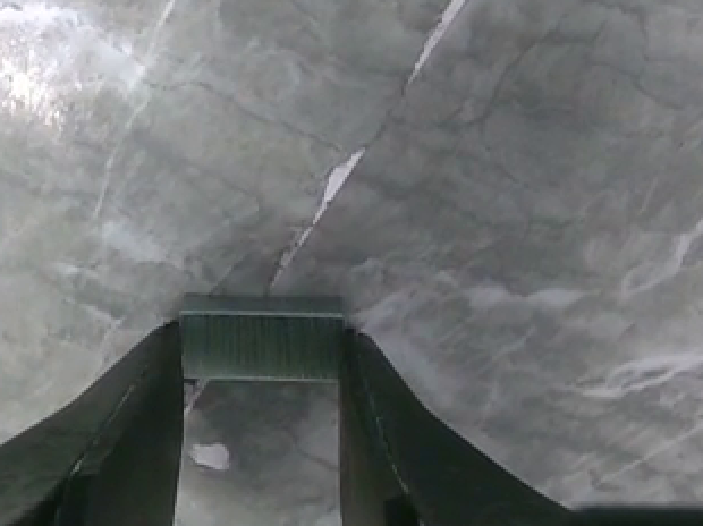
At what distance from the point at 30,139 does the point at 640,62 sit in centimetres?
9.3

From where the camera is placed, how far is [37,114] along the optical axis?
13.3cm

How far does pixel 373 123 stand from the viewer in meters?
0.137

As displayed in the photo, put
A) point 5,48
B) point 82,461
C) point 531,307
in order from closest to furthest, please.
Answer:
point 82,461, point 5,48, point 531,307

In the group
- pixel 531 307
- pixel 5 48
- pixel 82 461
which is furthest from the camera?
pixel 531 307

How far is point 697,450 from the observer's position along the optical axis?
0.164 m

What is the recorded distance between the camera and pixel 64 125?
0.439 feet

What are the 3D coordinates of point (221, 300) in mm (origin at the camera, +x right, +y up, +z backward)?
(-22, -6, -146)

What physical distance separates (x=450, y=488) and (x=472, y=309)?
0.068 m

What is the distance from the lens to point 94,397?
109mm

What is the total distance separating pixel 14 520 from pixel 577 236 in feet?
0.333

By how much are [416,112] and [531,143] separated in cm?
1.9

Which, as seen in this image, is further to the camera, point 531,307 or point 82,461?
point 531,307

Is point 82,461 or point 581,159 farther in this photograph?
point 581,159

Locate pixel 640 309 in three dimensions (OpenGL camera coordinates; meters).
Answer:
(0.048, -0.008, -0.152)

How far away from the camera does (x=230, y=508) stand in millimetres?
164

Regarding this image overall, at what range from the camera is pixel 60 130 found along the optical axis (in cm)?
13.4

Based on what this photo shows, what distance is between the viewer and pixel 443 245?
0.145m

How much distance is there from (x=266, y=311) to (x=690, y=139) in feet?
0.235

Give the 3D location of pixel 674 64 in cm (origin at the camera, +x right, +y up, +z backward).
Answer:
(4.8, 3.0, -13.6)

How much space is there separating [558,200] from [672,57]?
0.027 metres

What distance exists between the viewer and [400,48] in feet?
0.434

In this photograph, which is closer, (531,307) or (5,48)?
(5,48)
